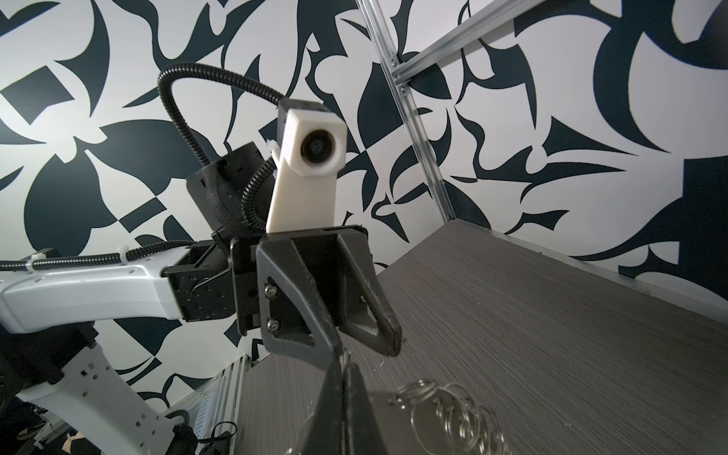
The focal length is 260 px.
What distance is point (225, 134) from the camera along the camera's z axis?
0.598 metres

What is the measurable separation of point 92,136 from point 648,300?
3.302ft

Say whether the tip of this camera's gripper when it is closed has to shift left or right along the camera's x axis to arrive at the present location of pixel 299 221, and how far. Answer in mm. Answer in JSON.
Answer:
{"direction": "left", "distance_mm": 33}

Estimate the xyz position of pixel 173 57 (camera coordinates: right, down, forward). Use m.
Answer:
(-0.367, -0.344, 0.537)

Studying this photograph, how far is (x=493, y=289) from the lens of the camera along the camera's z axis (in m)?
0.495

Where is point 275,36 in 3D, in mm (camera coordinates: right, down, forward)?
(-163, -414, 580)

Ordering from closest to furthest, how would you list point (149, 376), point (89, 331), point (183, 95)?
point (89, 331) → point (183, 95) → point (149, 376)

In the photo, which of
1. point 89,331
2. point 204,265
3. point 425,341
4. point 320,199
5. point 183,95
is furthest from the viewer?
point 183,95

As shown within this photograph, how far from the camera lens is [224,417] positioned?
0.591 m

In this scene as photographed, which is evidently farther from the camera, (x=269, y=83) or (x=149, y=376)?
(x=149, y=376)

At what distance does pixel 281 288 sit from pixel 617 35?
0.440 metres

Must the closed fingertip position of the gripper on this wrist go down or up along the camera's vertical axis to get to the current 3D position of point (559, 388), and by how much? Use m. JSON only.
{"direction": "down", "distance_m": 0.140}

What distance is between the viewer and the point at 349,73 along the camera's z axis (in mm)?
644

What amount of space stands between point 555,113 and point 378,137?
40.0 cm

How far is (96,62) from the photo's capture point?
1.654 ft

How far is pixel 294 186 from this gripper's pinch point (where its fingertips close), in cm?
10.8

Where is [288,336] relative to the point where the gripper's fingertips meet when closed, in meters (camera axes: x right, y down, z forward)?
(-0.034, 0.009, 0.058)

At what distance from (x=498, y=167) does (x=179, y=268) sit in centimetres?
59.1

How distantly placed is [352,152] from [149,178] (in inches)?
19.03

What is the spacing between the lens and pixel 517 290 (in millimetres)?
468

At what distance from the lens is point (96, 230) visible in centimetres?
57.2

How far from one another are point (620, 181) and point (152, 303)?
0.610 meters

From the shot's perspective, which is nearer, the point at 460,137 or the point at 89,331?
the point at 89,331

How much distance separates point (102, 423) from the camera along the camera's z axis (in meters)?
0.337

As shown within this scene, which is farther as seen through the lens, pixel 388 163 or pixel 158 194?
pixel 388 163

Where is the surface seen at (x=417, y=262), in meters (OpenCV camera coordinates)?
(0.187, 0.080, 0.681)

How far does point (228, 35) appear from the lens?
55.4cm
